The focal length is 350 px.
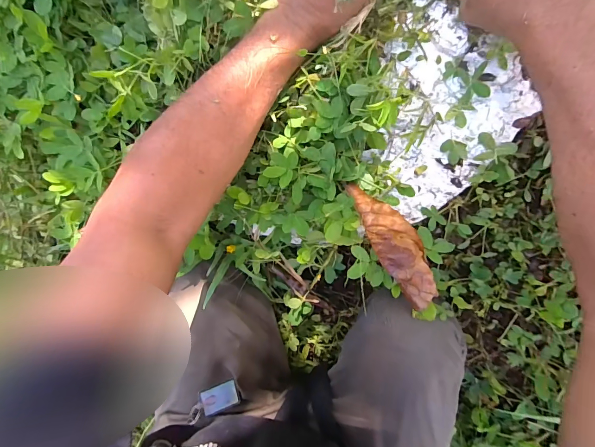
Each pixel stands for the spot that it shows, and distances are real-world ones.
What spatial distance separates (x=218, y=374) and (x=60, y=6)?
495 mm

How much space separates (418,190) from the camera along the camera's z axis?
0.40 metres

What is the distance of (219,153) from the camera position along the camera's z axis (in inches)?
11.92

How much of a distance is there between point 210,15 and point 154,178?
0.564 feet

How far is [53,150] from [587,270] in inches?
22.74

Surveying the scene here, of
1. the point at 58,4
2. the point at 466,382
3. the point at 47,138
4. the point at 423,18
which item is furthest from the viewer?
the point at 466,382

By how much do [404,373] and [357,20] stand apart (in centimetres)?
41.3

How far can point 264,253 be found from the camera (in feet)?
1.39

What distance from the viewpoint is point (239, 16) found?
325mm

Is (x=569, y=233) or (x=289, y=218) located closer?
(x=569, y=233)

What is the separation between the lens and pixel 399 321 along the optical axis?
1.576 ft

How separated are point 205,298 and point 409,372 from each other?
11.61 inches

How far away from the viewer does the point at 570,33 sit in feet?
0.80

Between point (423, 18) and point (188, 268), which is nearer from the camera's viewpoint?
point (423, 18)

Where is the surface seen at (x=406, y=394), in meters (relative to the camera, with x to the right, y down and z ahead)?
(0.140, 0.218, 0.453)

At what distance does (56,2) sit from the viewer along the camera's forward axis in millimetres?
387

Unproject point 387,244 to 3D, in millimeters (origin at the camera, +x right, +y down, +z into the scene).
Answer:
(90, 21, 354)

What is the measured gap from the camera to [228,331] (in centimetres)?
51.9

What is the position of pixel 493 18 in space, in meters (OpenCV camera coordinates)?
(0.154, -0.160, 0.277)

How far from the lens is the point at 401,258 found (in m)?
0.36

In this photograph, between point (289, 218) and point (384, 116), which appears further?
point (289, 218)

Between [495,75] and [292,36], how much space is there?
0.644 ft

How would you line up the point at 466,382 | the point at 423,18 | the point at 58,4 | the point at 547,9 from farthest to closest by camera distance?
the point at 466,382, the point at 58,4, the point at 423,18, the point at 547,9
